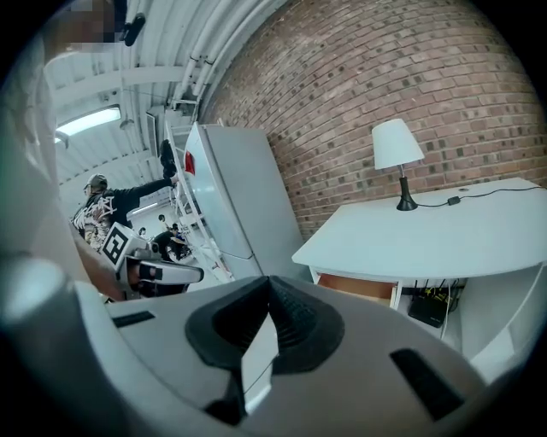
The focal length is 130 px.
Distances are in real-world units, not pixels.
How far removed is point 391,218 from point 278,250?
706 mm

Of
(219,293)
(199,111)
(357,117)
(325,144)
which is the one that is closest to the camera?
(219,293)

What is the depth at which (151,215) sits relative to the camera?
4.554 metres

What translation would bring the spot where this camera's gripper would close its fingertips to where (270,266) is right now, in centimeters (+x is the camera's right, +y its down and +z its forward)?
(-0.4, 30.2, 73.7)

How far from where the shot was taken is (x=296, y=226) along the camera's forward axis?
108.2cm

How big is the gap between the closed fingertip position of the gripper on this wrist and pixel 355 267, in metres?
0.307

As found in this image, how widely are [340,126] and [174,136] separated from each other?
142.4cm

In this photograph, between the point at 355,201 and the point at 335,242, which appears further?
the point at 355,201

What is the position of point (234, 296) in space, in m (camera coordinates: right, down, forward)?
(-0.022, 0.048, 0.066)

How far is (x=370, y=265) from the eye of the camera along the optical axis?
271 millimetres

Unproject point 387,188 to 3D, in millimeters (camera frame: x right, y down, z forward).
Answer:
(670, -155, 595)

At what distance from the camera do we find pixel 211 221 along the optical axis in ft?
3.022

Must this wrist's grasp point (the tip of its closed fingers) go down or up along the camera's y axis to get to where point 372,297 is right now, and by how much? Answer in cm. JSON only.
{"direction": "down", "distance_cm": 26.4}

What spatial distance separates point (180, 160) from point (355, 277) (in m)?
1.455

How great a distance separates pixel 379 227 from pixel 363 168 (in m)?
0.433

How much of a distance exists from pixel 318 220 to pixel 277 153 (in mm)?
664

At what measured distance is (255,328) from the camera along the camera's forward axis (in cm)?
8.0

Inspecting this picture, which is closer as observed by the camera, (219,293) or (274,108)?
(219,293)

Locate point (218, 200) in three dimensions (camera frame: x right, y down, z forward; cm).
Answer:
(-30.5, -8.3, 70.1)

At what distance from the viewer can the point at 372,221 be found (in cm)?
46.9

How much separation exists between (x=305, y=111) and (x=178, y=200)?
198.9 cm

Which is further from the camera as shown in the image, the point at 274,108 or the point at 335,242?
the point at 274,108

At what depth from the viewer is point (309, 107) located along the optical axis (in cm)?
70.8

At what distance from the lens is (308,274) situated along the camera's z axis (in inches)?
44.62

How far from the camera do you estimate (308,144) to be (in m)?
0.834

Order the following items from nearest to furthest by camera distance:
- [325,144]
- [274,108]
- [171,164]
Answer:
[325,144], [274,108], [171,164]

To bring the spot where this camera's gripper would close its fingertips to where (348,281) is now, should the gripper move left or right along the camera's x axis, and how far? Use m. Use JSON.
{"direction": "right", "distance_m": 0.288}
